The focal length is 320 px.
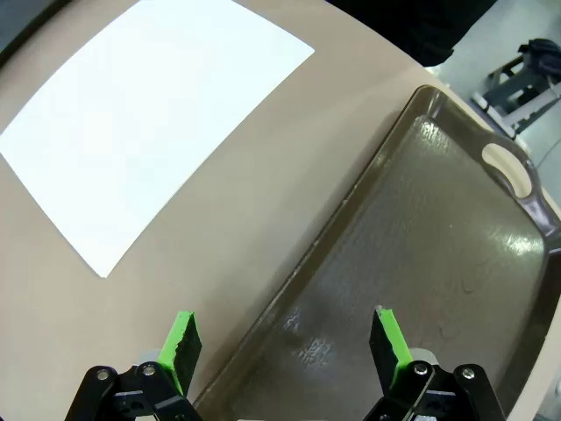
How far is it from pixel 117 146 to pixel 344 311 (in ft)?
0.794

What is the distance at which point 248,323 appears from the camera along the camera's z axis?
9.51 inches

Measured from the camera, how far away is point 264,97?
27.9cm

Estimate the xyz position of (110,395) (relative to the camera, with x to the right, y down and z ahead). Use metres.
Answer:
(-0.053, 0.054, 0.077)

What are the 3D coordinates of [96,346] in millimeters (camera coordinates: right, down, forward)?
(-156, 105, 218)

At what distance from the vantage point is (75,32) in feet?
0.874

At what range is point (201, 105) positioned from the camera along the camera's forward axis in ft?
0.882

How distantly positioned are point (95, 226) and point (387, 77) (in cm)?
32.4

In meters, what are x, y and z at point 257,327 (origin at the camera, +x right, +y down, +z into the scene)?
(-0.018, 0.076, 0.216)

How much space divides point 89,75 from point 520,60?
7.098 feet

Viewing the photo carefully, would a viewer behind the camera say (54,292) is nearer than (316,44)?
Yes

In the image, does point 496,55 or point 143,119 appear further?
point 496,55

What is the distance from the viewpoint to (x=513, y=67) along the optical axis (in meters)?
1.512

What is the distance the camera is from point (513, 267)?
28.3cm

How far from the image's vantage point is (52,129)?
0.799 ft

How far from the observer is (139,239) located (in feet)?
0.788

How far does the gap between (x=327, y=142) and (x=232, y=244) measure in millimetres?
124

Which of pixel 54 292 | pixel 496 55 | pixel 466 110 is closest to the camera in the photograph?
pixel 54 292

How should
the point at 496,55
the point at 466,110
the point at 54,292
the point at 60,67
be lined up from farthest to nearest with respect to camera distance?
the point at 496,55 > the point at 466,110 > the point at 60,67 > the point at 54,292

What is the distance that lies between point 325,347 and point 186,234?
145 millimetres

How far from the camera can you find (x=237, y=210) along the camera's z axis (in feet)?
0.841

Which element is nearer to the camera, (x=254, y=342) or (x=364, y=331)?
(x=254, y=342)

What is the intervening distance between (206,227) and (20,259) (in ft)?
0.609
